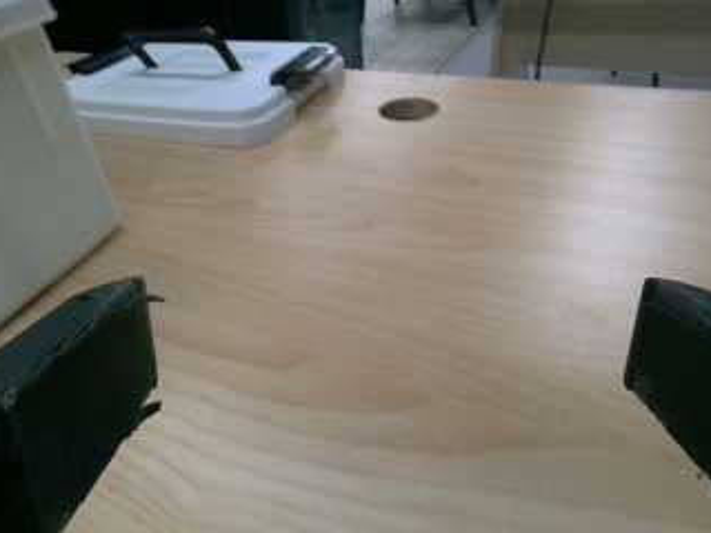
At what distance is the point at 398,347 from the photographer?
0.666 ft

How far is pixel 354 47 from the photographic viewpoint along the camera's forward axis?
198.2 cm

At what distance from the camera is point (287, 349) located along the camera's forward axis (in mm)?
207

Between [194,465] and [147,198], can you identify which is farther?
[147,198]

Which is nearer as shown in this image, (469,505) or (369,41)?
(469,505)

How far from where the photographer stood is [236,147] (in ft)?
1.200

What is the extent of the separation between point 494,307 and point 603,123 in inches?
8.27

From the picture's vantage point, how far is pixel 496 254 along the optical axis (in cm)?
24.4

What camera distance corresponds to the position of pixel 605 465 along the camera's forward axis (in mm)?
158

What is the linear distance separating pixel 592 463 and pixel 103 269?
0.812ft

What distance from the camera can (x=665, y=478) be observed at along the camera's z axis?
153mm

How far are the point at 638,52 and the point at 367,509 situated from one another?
4.497 feet

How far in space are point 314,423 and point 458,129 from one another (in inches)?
10.06

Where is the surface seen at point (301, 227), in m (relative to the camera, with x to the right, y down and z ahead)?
(-0.031, -0.022, 0.277)

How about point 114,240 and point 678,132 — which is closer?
point 114,240

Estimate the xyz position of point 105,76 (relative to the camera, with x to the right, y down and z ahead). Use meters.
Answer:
(-0.237, -0.180, 0.452)

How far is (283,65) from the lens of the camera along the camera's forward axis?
395 mm

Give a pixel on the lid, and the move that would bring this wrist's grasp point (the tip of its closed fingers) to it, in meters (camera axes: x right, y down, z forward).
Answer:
[181,101], offset (-0.145, -0.137, 0.265)
